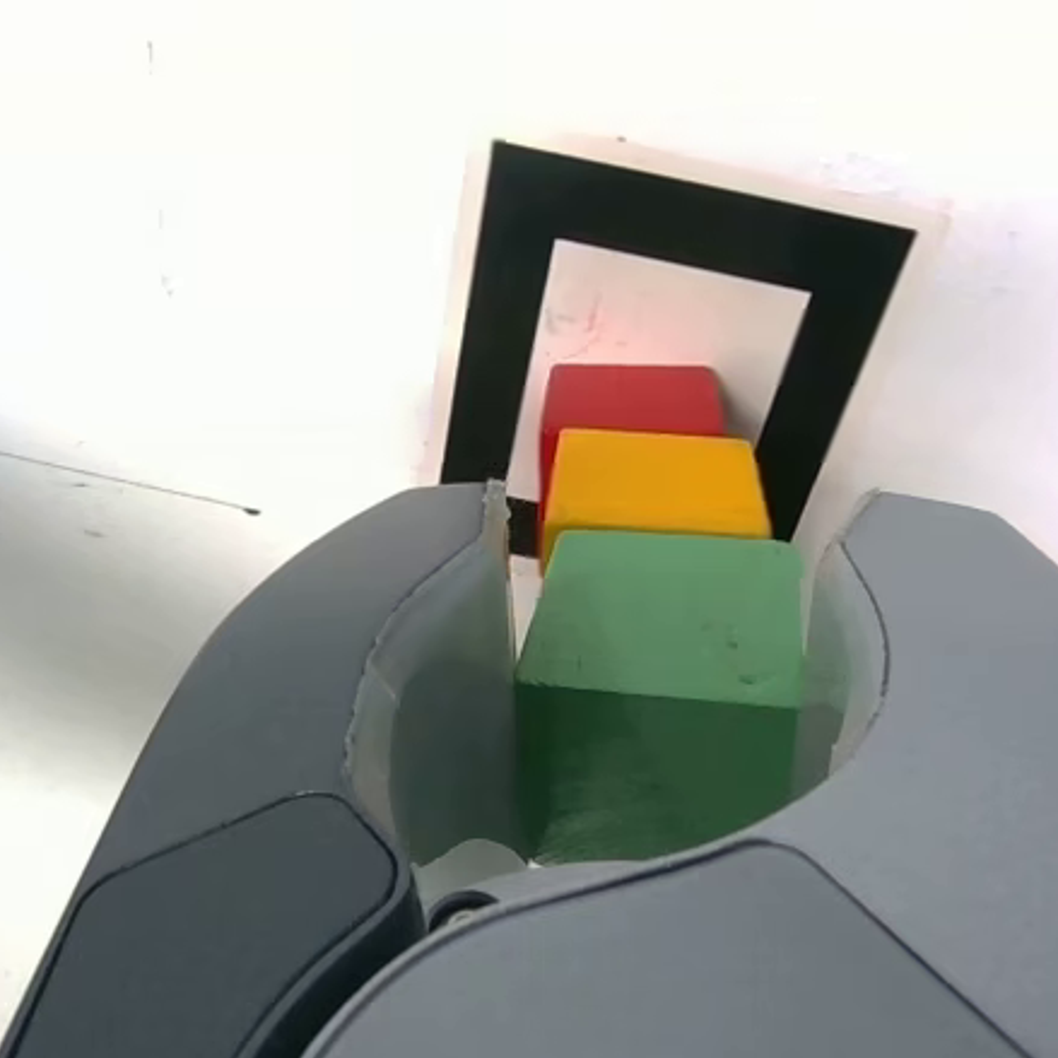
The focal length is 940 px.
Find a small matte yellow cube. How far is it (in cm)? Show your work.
Pixel: (659, 483)
Endpoints: (550, 498), (756, 471)
Span in pixels = √((756 - 550)² + (498 - 471)²) = 208 px
Actual span ≈ 4.0 cm
Distance from the camera = focal length × actual span / span in pixels = 940 × 4.0 / 208 = 18.1 cm
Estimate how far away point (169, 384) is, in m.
0.25
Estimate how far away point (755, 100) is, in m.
0.20
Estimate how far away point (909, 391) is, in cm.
22.9
